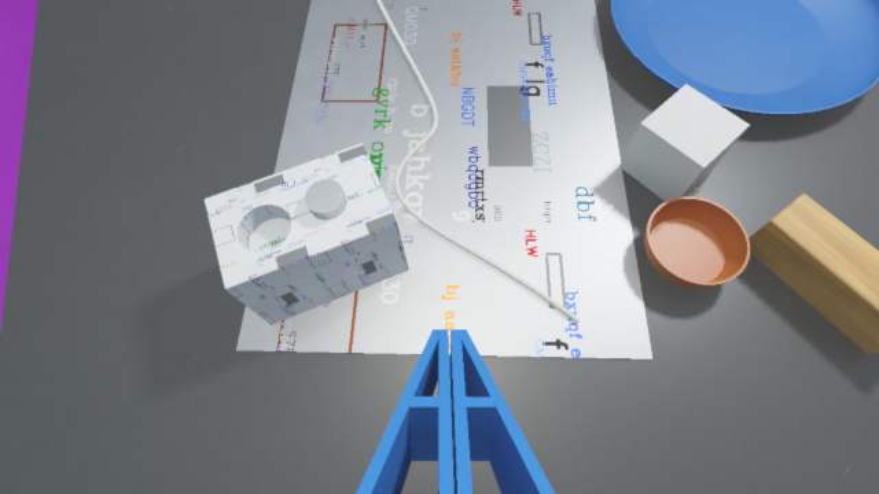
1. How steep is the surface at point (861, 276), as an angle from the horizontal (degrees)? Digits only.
0
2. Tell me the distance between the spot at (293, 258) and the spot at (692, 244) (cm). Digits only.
27
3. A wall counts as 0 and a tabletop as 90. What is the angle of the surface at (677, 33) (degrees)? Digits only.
90
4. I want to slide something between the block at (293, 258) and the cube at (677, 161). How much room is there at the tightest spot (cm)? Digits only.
18
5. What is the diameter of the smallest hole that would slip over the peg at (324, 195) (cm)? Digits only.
2
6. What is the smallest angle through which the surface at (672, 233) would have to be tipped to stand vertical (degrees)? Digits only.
90
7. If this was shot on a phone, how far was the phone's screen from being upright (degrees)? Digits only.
64
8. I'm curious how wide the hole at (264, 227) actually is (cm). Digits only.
3
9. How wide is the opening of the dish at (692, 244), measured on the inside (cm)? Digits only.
6
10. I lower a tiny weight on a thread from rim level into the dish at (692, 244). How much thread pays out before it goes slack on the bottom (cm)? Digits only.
2
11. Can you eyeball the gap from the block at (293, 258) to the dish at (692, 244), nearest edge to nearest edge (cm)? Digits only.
16
